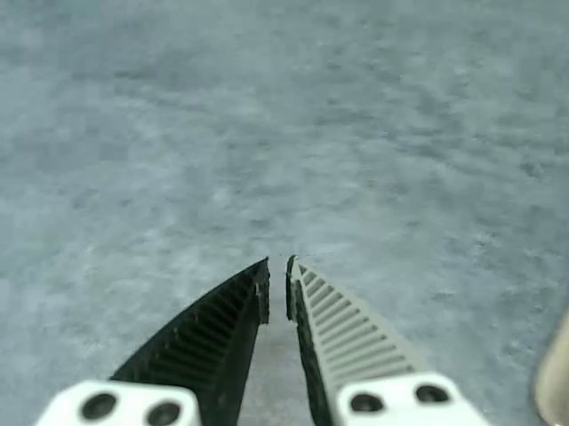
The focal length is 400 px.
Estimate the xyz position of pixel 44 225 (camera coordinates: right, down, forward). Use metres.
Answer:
(-0.083, 0.004, 0.140)

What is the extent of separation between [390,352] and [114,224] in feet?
0.327

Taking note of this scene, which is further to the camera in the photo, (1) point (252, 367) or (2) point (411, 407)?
(1) point (252, 367)

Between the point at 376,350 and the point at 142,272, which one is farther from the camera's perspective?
the point at 142,272

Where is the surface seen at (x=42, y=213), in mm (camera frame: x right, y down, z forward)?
(-83, 0, 139)

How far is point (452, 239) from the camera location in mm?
130

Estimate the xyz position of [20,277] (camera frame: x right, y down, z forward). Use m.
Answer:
(-0.094, 0.023, 0.144)

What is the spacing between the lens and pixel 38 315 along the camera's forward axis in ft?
0.477

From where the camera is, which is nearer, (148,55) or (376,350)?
(376,350)

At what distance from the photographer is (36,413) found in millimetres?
151

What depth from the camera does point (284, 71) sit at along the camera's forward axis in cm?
12.6

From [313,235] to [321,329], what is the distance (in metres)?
0.044

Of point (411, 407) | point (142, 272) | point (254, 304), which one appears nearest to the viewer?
point (411, 407)

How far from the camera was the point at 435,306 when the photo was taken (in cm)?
13.4

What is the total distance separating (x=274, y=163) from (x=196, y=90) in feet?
0.112

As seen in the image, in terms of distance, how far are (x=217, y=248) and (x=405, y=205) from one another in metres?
0.064

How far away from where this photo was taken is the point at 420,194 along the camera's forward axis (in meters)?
0.129

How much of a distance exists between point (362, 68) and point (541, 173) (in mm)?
65

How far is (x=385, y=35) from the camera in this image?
0.122m

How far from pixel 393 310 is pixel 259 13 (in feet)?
0.344

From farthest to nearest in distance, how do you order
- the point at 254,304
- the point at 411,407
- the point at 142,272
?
the point at 142,272, the point at 254,304, the point at 411,407

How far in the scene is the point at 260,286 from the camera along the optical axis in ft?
0.392

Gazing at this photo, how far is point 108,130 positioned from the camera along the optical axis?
0.133 metres
